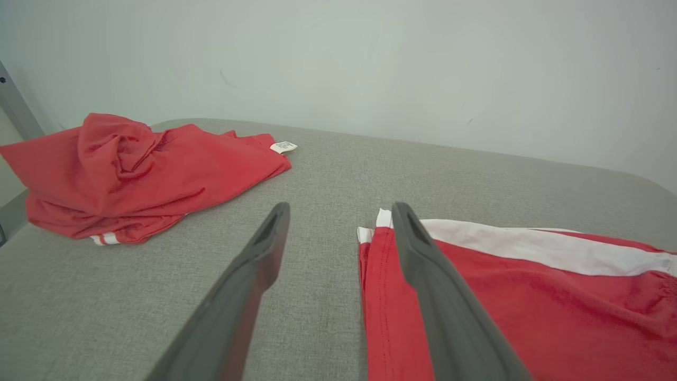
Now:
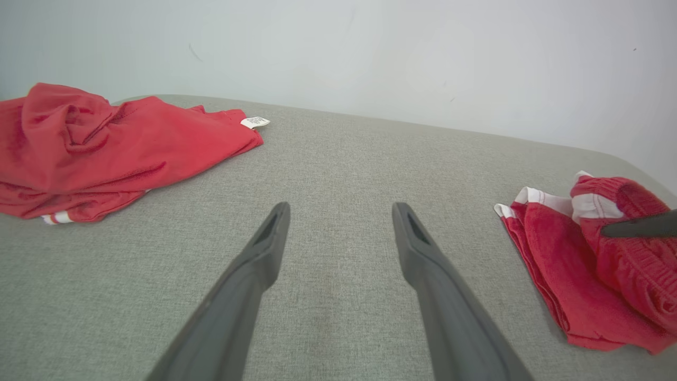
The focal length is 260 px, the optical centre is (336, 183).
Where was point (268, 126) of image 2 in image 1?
[296, 150]
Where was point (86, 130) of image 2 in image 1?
[134, 159]
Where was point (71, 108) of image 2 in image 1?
[121, 138]
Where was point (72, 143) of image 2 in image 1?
[122, 170]
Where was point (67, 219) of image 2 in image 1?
[115, 240]
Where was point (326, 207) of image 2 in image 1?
[352, 232]
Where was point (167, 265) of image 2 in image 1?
[206, 287]
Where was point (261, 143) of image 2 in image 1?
[289, 167]
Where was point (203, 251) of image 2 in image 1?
hidden
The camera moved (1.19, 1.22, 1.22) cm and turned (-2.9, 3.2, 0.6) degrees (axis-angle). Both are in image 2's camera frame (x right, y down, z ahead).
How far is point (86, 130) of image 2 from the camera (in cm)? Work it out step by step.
Same point in image 1: (134, 159)
Lens distortion: too large to triangulate
Estimated depth ≈ 21.0 cm
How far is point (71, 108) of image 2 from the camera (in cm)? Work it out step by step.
Same point in image 1: (121, 138)
Lens distortion: too large to triangulate
Estimated depth ≈ 21.0 cm
